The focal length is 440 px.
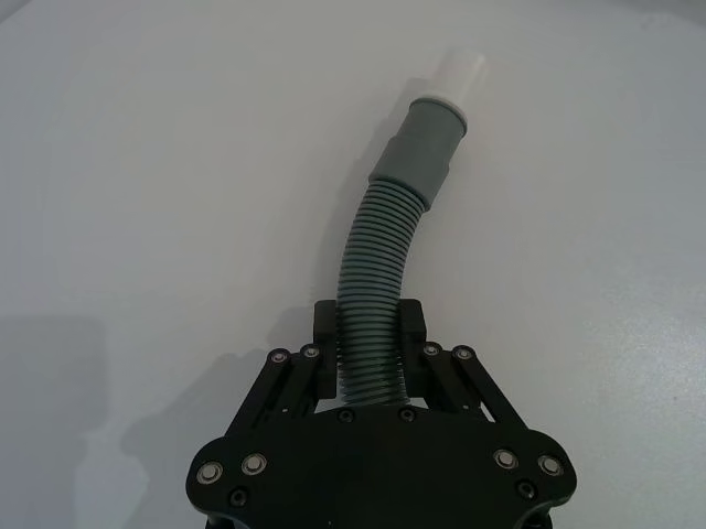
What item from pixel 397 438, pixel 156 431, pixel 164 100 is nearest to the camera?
pixel 397 438

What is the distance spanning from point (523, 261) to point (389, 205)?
0.056 meters

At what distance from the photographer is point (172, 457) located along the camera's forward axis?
138 millimetres

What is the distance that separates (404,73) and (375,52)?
0.048 ft

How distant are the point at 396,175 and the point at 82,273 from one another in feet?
0.370

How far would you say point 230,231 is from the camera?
0.155m

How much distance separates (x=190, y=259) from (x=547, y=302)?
0.129 meters

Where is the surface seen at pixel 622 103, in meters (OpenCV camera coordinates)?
(0.111, -0.067, 0.176)

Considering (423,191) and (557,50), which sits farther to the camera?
(557,50)

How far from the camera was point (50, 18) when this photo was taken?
6.78 inches

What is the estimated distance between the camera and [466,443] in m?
0.093

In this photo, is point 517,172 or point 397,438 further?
point 517,172

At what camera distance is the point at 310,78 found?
0.170m

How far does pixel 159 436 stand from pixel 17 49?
15.9 cm

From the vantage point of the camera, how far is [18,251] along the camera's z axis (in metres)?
0.150

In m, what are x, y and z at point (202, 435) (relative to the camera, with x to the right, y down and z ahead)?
(-0.049, 0.056, 0.142)

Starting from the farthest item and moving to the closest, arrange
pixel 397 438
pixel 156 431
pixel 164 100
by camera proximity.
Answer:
1. pixel 164 100
2. pixel 156 431
3. pixel 397 438

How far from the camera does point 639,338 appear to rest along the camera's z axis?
0.157 meters

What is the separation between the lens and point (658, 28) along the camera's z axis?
0.182 metres

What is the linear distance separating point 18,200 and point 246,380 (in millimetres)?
105

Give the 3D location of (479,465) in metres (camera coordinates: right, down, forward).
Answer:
(0.026, 0.041, 0.089)

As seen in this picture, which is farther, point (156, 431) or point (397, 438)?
point (156, 431)

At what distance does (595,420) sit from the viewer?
0.151 m
